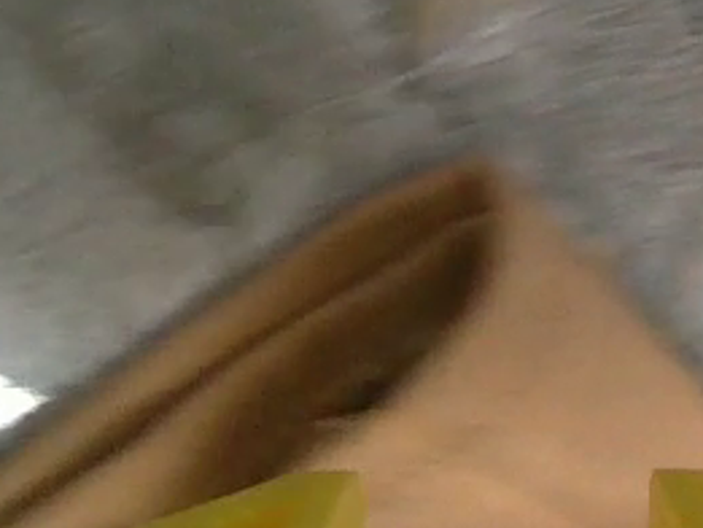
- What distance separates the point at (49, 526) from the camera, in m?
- Close to 0.119 metres.
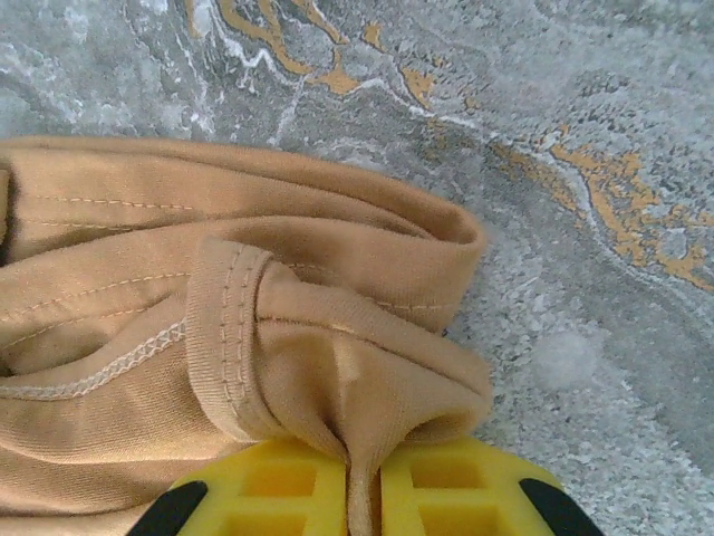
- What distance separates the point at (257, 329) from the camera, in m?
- Close to 0.072 metres.
